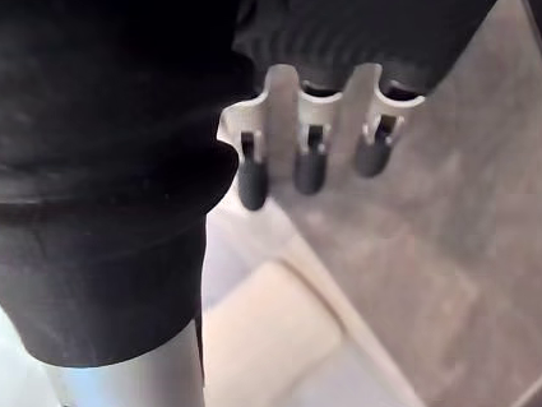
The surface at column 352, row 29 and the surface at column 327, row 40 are 0.6 cm apart.
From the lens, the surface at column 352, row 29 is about 8.5 cm away.
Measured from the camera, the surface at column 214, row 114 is 6.1 cm away.
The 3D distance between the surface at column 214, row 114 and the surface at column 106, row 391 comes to 5.3 cm.
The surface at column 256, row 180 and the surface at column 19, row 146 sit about 12.4 cm from each other.
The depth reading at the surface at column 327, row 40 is 8.6 cm.
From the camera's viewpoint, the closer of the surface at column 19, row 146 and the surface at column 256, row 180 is the surface at column 19, row 146.
